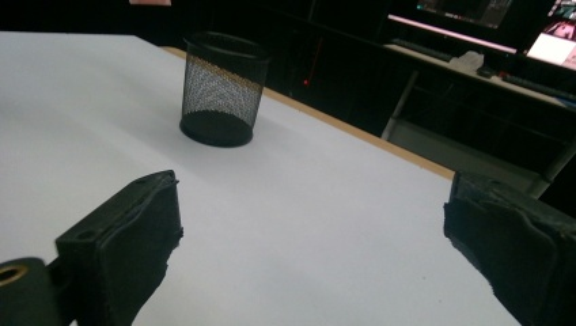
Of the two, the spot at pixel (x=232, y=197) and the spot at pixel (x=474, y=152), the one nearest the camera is the spot at pixel (x=232, y=197).
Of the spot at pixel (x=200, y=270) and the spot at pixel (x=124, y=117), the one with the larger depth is the spot at pixel (x=124, y=117).
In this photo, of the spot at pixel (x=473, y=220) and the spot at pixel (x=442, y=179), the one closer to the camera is the spot at pixel (x=473, y=220).
